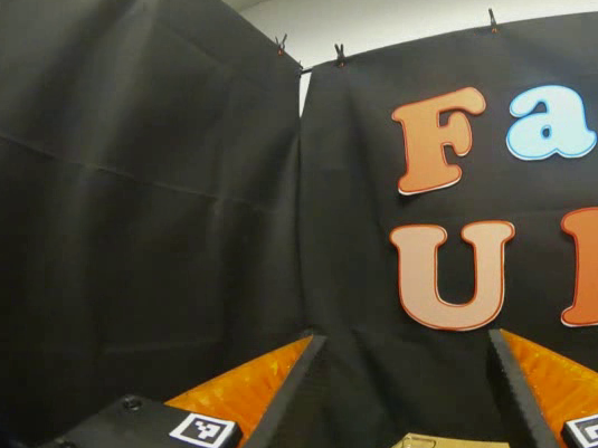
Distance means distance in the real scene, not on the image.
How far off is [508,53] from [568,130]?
0.28 m

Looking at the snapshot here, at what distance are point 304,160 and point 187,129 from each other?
13.80 inches

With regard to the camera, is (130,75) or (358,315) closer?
(130,75)

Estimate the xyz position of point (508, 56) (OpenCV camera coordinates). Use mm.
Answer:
(461, -436, 618)

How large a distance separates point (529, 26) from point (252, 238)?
89.9 centimetres

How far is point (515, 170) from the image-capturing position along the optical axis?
23.23 inches

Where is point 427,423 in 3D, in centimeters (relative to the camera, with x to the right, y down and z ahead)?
(26.2, 57.8, 70.8)

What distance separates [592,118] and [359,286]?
2.235 ft

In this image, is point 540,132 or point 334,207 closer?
point 540,132

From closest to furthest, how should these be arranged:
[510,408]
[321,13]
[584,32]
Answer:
1. [510,408]
2. [584,32]
3. [321,13]

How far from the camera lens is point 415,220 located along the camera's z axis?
741mm

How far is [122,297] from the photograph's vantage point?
57.8 centimetres

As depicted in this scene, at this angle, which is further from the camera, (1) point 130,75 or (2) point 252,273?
(2) point 252,273

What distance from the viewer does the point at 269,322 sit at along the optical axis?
82.3cm

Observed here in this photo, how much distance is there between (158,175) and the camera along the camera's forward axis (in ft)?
2.19

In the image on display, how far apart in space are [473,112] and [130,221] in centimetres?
74.7

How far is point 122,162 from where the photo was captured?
0.60 metres

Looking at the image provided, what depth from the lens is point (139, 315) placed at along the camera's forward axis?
23.46 inches

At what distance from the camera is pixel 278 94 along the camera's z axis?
3.115 feet

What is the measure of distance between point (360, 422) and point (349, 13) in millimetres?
2266

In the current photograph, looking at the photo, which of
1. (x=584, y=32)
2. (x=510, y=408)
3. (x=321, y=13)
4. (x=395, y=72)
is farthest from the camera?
(x=321, y=13)

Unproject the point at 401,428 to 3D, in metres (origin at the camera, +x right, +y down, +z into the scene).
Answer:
(0.209, 0.616, 0.754)

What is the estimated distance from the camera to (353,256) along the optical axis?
855mm
